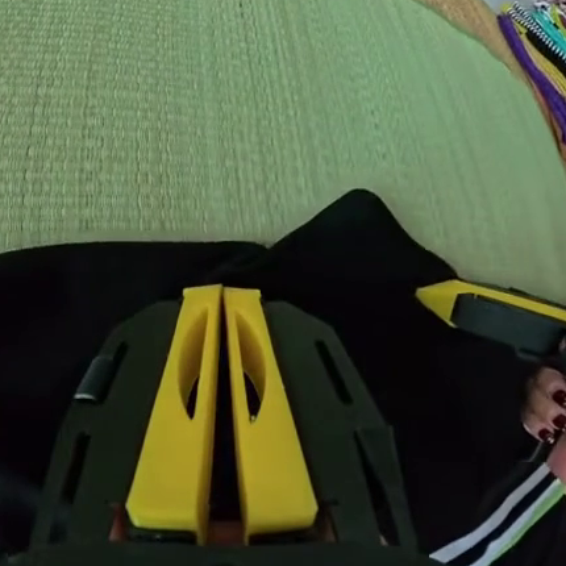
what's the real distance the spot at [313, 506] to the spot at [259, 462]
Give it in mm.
14 mm

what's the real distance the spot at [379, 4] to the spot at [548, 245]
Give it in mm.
365 mm

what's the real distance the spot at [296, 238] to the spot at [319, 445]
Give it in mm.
144 mm

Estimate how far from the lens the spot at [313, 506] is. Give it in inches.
2.4 in

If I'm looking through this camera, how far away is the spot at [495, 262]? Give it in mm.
339 mm

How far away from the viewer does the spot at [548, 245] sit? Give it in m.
0.438 m

